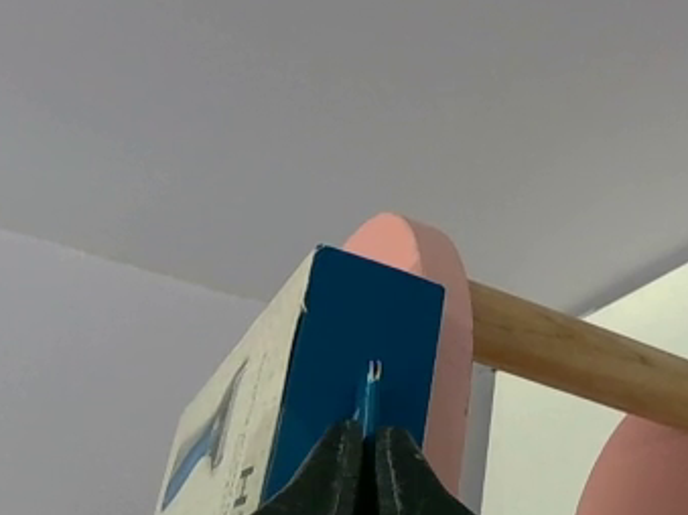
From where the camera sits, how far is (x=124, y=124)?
26.16 inches

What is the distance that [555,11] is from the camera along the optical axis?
1.590ft

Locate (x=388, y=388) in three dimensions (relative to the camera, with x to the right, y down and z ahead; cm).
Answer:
(1.0, 2.9, 17.2)

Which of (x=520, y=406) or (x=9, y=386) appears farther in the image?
(x=520, y=406)

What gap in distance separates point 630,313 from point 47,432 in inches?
22.67

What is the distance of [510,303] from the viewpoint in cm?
29.8

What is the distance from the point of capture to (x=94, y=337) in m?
0.841

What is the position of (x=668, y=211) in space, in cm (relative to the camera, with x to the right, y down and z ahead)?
(26.1, -3.6, 63.8)

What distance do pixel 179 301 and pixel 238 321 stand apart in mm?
68

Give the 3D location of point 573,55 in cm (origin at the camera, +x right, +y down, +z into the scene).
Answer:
(14.6, -12.7, 51.3)

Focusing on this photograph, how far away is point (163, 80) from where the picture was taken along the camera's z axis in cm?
60.6

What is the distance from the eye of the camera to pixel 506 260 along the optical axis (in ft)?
2.463

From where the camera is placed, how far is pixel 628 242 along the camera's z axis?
0.688 m

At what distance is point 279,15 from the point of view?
0.529 metres

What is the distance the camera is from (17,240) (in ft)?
2.828

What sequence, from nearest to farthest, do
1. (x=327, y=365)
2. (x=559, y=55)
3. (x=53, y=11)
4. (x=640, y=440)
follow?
(x=327, y=365) → (x=640, y=440) → (x=559, y=55) → (x=53, y=11)

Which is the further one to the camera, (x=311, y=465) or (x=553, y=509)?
(x=553, y=509)

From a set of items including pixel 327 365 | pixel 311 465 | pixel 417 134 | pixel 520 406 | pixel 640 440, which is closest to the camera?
pixel 311 465

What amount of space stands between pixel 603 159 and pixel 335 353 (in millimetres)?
476

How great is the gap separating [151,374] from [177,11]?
425 mm

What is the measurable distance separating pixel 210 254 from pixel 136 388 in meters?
0.159

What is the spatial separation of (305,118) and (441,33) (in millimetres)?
141

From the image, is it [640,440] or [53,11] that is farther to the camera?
[53,11]
